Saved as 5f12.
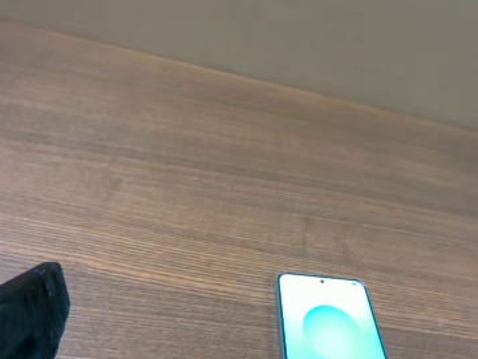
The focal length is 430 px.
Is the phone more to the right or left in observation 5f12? right
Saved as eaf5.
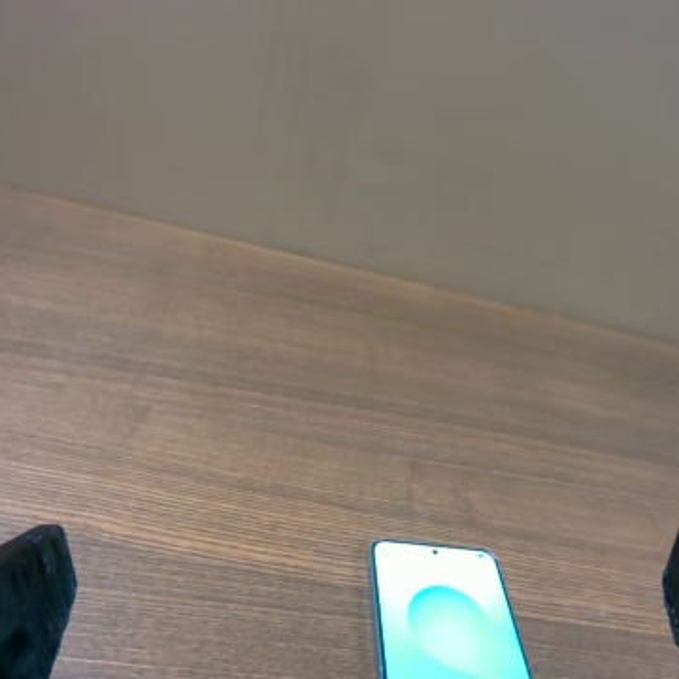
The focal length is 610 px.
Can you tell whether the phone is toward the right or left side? right
